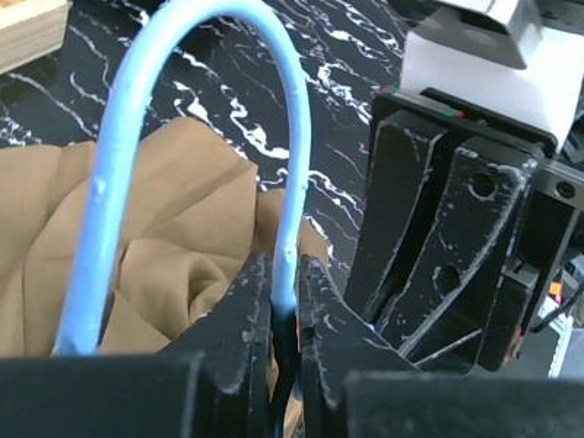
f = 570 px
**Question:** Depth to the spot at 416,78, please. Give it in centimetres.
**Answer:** 19.6

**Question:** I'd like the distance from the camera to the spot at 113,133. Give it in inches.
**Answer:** 2.6

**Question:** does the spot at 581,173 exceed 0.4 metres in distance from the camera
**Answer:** No.

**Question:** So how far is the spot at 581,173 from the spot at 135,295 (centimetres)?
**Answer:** 26.6

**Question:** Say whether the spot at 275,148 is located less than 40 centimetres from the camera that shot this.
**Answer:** No.

